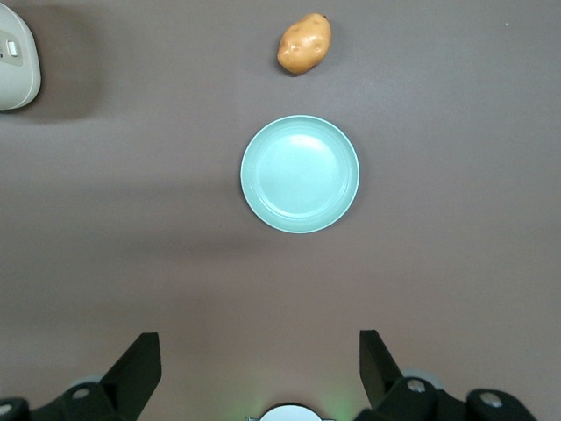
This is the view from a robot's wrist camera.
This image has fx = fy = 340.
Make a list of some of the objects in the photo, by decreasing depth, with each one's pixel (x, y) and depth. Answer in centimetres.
1. turquoise plate: [300, 174]; 58.1 cm
2. yellow potato: [307, 41]; 49.2 cm

